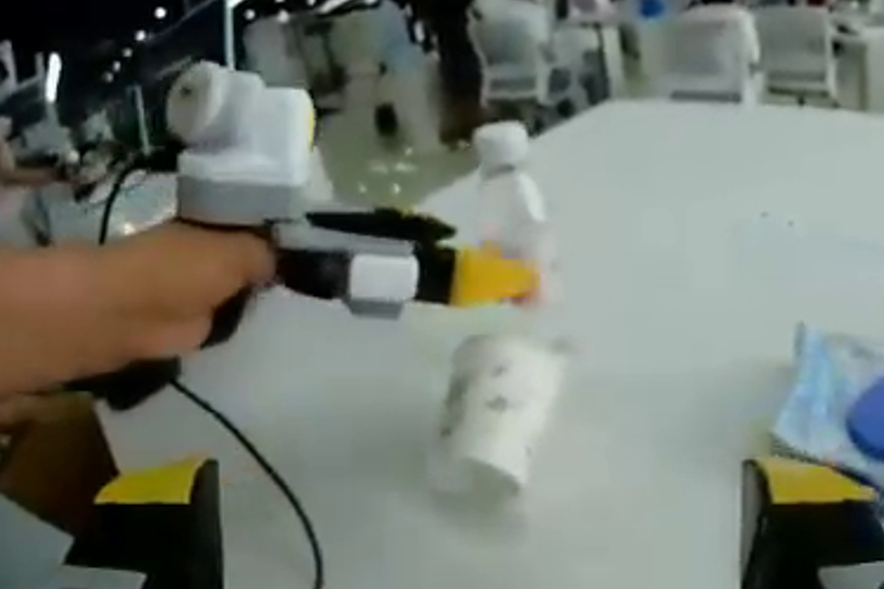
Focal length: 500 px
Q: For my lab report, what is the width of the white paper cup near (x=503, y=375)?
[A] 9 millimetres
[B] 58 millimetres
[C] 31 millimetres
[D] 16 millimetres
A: B
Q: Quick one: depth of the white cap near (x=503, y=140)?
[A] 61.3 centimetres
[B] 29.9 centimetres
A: B
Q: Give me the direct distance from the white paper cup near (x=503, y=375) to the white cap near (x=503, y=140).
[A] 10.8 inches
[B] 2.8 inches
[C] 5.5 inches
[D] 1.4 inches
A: C
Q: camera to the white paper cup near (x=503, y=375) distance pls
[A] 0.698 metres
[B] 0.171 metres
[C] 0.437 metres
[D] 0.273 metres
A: D
